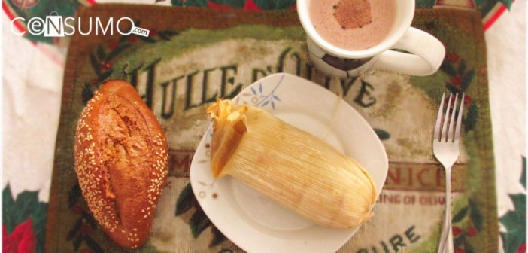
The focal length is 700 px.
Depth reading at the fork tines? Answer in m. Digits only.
0.607

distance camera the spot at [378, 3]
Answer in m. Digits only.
0.527

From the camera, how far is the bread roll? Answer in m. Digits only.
0.565

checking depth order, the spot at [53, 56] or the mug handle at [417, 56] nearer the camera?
mug handle at [417, 56]

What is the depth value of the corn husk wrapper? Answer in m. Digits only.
0.563

